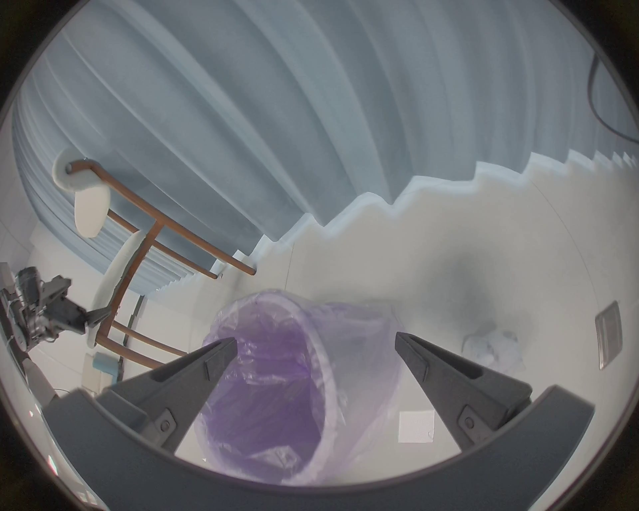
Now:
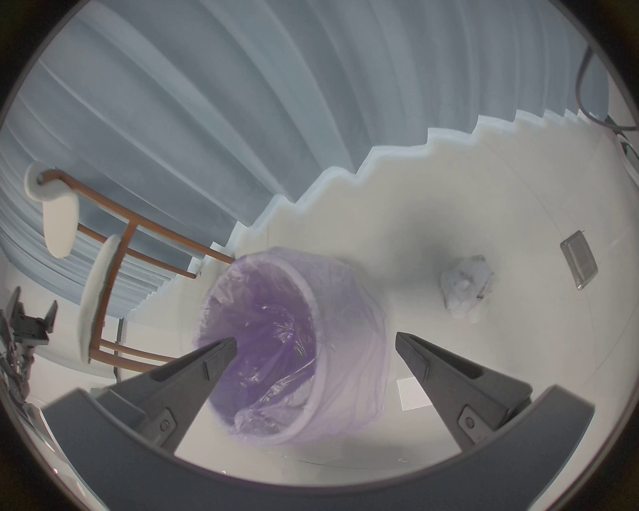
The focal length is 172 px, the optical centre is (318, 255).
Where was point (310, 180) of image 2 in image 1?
[342, 204]
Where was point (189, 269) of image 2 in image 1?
[211, 270]
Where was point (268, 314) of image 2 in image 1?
[271, 350]
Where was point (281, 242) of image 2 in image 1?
[304, 264]
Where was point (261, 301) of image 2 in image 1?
[267, 335]
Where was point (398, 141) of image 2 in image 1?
[443, 173]
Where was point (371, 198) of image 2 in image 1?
[405, 234]
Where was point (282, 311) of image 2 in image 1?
[287, 350]
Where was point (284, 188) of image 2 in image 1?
[313, 210]
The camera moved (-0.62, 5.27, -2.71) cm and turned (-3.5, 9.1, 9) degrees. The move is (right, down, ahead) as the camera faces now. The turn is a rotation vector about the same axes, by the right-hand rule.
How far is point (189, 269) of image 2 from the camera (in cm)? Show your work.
Match in image 1: (211, 270)
Lens distortion: too large to triangulate
Depth ≈ 79.4 cm
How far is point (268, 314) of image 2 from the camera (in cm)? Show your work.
Match in image 1: (271, 350)
Lens distortion: too large to triangulate
Depth ≈ 27.9 cm
